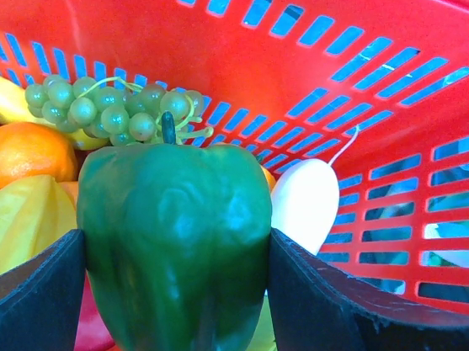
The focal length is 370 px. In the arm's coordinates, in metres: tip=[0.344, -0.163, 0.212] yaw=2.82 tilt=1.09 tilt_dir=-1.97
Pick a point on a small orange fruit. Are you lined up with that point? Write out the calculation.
Small orange fruit: at (24, 151)
Spot straight below the gripper: (176, 237)
Error right in the image ≈ -0.094 m
Error up in the image ≈ 0.069 m
Image right, in the arm's axes = (cos(yaw), sin(yaw)) = (cos(2.82), sin(2.82)) = (-0.949, 0.316)
Image up, in the arm's axes = (-sin(yaw), cos(yaw)) = (-0.316, -0.949)
Move = error right * image right + error up * image up = -0.094 * (-0.949, 0.316) + 0.069 * (-0.316, -0.949) = (0.067, -0.095) m
New position = tip + move = (0.344, -0.163) + (0.067, -0.095) = (0.411, -0.258) m
Distance to move = sqrt(0.067^2 + (-0.095)^2) = 0.116 m
Lined up (within 0.02 m)? 0.116 >= 0.02, so no
